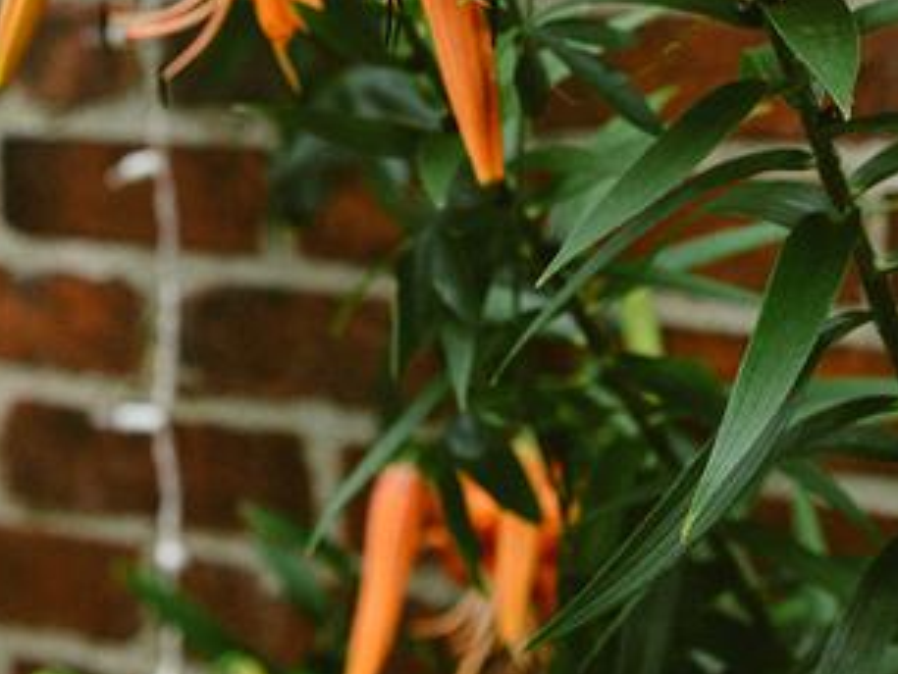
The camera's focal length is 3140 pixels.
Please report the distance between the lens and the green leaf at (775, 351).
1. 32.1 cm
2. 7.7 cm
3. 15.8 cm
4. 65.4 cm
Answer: 4. 65.4 cm
